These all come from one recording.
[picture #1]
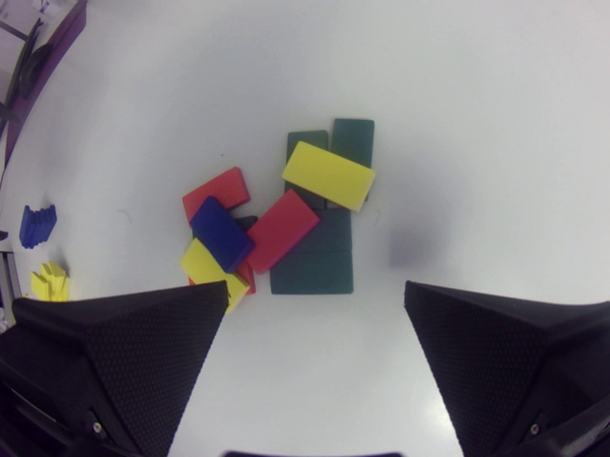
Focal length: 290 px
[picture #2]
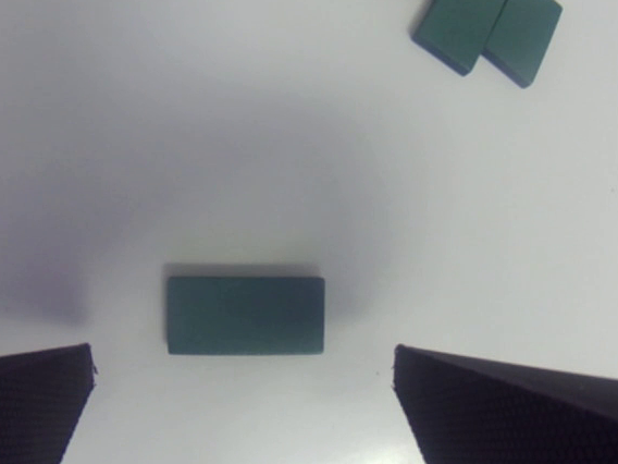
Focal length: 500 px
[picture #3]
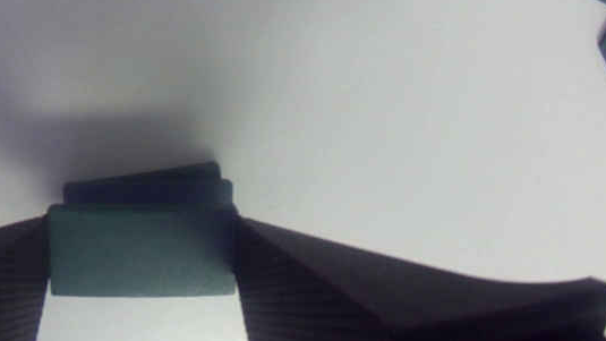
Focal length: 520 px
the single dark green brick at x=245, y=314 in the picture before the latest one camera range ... 5 in
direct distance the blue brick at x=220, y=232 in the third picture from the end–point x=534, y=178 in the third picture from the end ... 7 in
